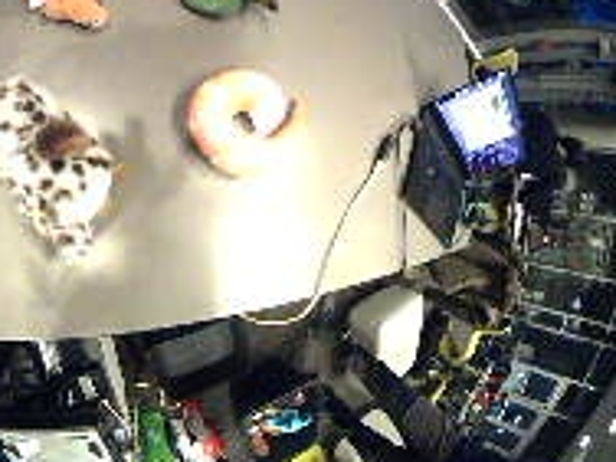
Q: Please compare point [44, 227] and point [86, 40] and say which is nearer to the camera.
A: point [44, 227]
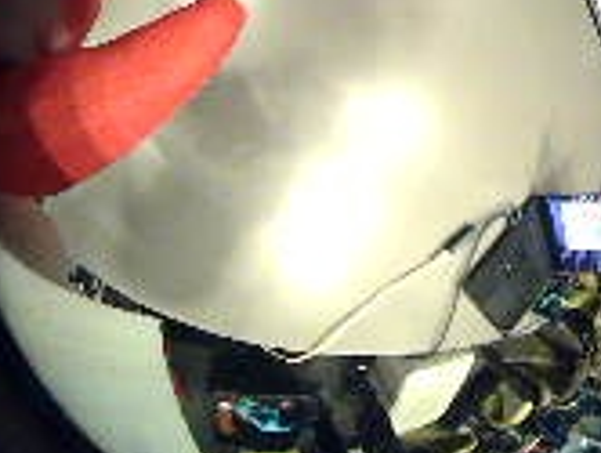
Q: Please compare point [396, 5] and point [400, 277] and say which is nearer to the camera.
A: point [396, 5]
